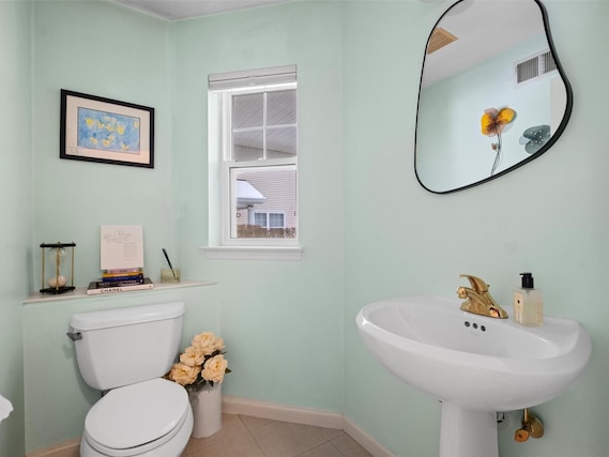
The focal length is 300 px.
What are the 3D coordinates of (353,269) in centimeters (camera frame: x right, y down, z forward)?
(26, 22, 159)

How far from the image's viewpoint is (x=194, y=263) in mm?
1898

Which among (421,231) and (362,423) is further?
(362,423)

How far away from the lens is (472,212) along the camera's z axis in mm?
1056

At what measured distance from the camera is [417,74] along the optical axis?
1.26 m

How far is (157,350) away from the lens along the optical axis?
149cm

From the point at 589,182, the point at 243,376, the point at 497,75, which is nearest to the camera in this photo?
the point at 589,182

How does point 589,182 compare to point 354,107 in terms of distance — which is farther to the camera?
point 354,107

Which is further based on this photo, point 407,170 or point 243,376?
point 243,376

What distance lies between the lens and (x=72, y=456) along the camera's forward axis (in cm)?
147

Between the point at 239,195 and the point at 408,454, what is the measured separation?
160cm

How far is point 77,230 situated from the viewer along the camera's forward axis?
170cm

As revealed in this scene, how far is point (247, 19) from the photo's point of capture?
71.7 inches

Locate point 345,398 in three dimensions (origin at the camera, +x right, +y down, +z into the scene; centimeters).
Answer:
(23, 95, 167)

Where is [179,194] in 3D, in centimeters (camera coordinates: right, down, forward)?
(-79, -22, 194)

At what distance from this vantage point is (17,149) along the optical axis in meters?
1.40

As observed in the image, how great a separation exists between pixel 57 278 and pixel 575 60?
2219 mm

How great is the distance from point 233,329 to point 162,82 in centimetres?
161

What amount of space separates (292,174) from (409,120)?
758mm

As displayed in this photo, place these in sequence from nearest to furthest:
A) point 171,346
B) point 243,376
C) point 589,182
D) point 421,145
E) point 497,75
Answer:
point 589,182, point 497,75, point 421,145, point 171,346, point 243,376

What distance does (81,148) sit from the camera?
5.61ft

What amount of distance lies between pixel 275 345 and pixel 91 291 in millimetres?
987

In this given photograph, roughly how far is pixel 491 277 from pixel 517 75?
2.11 ft
